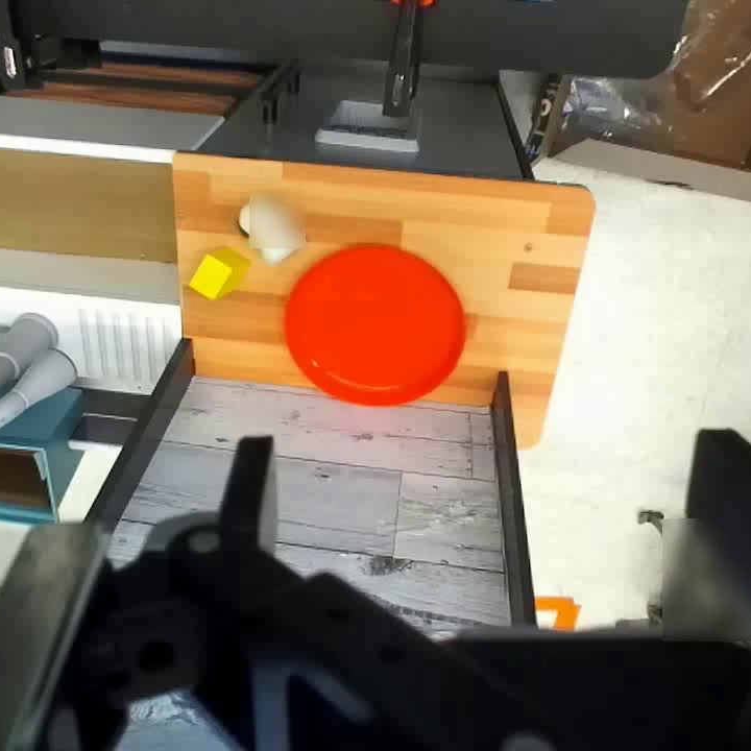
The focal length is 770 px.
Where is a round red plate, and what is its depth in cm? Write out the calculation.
Pixel: (376, 324)
Opposite edges: (283, 325), (467, 325)
Size in pixels = 467 - 283 = 184 px
True size ≈ 18.5 cm
Depth = focal length * true size / size in pixels = 770 * 18.5 / 184 = 77.4 cm
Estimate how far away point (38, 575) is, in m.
0.103
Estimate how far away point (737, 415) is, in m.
1.371
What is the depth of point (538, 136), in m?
1.056
